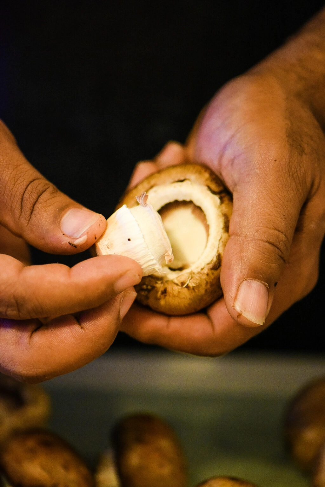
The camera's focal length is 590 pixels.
- how about the removed mushroom stem at (x=137, y=237), is it farther than 0.3 metres from the camera
- no
- what is distance between the removed mushroom stem at (x=137, y=237) and the brown mushroom cap at (x=186, y=281)
- approximately 0.028 metres
- How much greater is the camera distance to point (x=169, y=283) than to point (x=46, y=286)?
- approximately 0.037 metres
